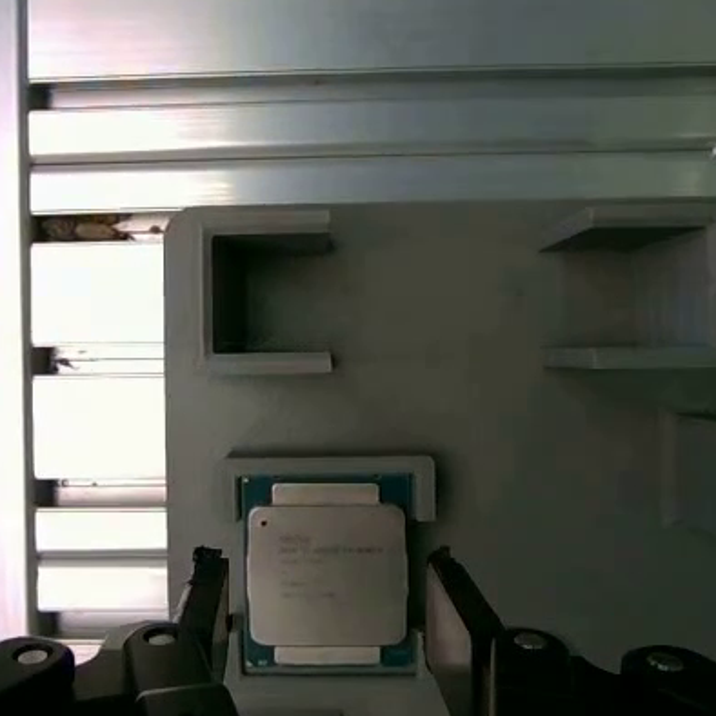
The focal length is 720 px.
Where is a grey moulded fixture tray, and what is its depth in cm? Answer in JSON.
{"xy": [644, 298], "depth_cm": 19.8}
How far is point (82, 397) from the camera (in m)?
0.21
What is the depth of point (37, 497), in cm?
21.8
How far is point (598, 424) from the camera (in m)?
0.20
